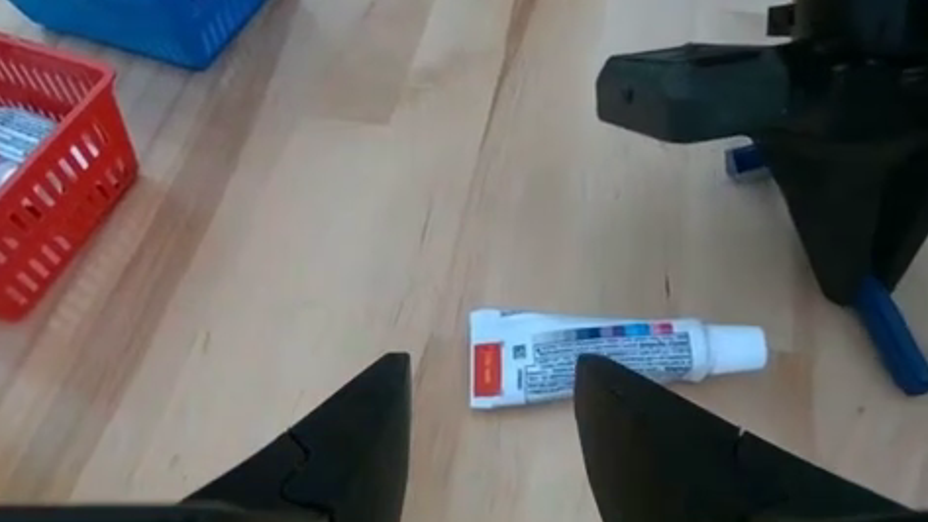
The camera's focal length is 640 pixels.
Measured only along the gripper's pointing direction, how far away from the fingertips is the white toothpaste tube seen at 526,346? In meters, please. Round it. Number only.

0.11

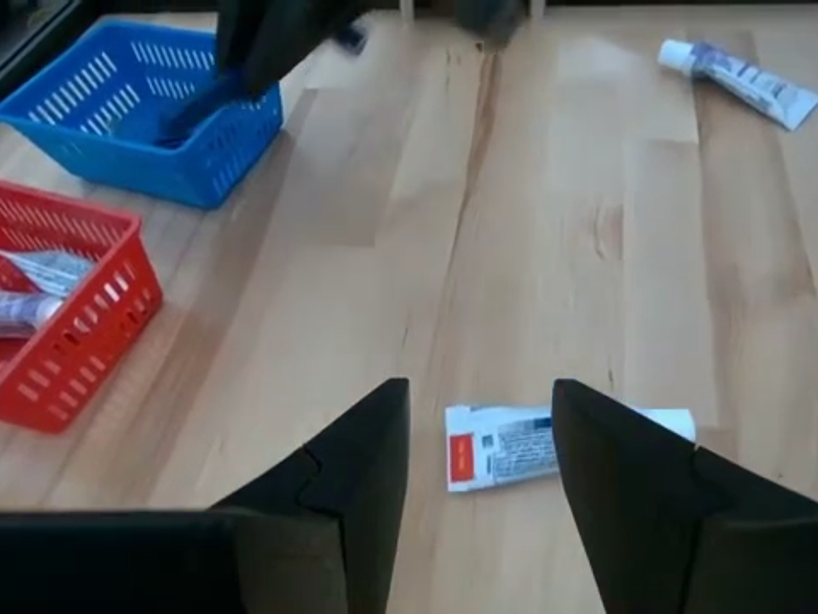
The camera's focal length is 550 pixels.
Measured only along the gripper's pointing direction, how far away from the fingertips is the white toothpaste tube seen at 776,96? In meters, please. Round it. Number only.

0.27

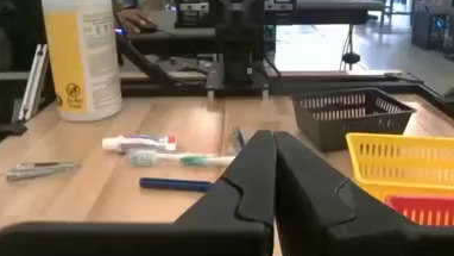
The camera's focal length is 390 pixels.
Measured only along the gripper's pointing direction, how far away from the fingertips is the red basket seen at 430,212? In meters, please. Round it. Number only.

0.17

